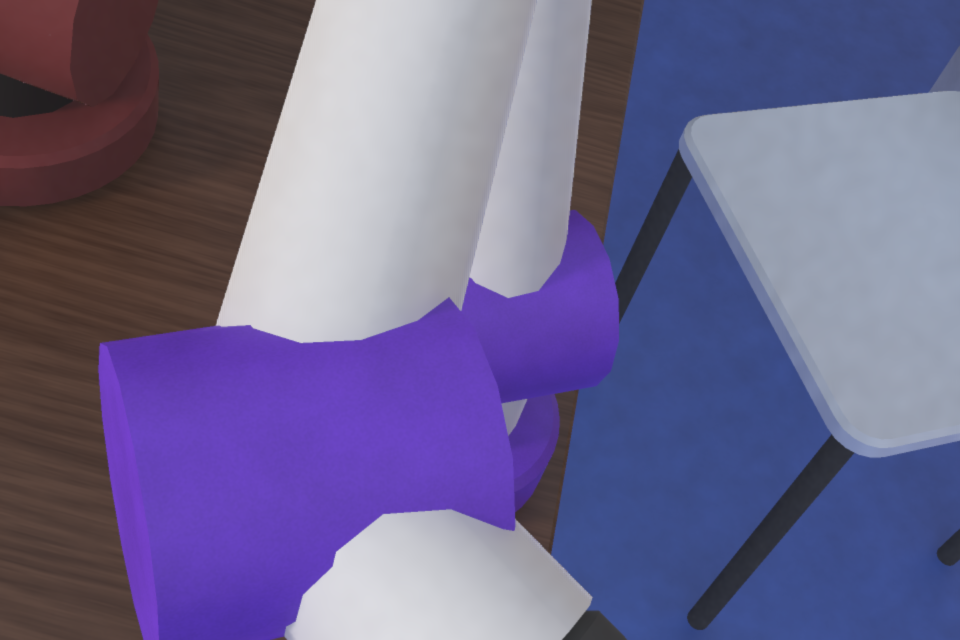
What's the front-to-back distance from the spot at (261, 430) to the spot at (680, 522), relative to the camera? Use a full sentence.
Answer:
From the viewpoint, the spot at (680, 522) is farther than the spot at (261, 430) by approximately 141.9 cm.
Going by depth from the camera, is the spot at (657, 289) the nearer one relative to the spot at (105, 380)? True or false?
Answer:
False
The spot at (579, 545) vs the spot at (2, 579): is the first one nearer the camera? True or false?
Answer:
False
